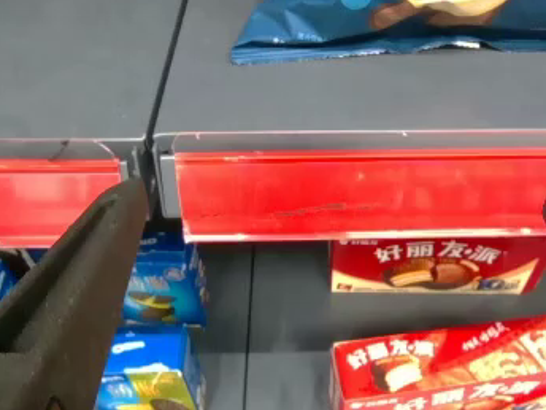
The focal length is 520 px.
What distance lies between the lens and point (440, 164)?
0.704 ft

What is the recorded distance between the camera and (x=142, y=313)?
0.589 meters

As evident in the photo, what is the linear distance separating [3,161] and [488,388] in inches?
16.91

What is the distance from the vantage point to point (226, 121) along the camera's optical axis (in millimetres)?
230

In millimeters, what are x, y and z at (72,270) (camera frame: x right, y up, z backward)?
(-35, -12, -93)

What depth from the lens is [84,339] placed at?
89mm

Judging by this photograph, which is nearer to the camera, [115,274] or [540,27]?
[115,274]

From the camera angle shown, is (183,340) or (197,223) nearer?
(197,223)

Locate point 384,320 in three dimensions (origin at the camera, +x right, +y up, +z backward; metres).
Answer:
(0.133, -0.137, -0.601)

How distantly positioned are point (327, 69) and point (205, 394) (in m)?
0.428

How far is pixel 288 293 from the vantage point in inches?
25.01

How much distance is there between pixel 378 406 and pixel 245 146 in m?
0.329

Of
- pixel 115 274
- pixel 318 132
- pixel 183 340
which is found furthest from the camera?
pixel 183 340

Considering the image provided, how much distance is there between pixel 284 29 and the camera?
0.252 m

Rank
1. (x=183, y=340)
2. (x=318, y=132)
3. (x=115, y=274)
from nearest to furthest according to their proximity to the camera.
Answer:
(x=115, y=274)
(x=318, y=132)
(x=183, y=340)

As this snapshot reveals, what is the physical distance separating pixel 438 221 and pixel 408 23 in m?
0.097

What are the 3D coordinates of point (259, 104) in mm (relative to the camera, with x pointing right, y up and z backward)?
(-6, 46, -237)

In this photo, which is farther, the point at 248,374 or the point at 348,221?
the point at 248,374

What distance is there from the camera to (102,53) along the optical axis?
272 mm

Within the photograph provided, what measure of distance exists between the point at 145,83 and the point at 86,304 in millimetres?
182

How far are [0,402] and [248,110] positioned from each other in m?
0.180

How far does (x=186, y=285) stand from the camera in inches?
21.69

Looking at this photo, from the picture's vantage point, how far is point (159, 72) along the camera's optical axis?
0.258 meters
